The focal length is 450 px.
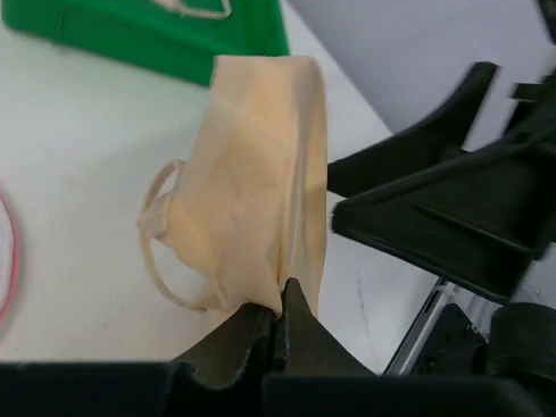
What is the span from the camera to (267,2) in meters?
0.478

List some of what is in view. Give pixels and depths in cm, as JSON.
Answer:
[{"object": "fabric", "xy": [260, 173], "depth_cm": 11.2}]

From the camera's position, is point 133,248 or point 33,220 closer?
point 33,220

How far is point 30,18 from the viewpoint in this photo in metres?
0.350

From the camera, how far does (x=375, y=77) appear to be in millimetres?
626

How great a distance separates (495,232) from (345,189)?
9.9cm

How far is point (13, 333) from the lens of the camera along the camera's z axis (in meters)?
0.272

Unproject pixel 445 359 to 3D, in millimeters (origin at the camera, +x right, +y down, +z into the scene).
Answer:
(161, 146, 414)

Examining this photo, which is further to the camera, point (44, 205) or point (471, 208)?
point (44, 205)

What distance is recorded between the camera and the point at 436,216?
0.179 metres

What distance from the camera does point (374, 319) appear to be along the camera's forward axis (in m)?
0.434

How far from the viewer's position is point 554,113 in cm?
16.4

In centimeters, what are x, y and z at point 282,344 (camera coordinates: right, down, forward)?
(0.1, 2.7, 8.7)

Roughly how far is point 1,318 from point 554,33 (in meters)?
0.351

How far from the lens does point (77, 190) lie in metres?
0.335

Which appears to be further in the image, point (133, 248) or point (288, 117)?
point (133, 248)

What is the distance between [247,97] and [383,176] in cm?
16.0

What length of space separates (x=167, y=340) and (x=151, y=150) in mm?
160
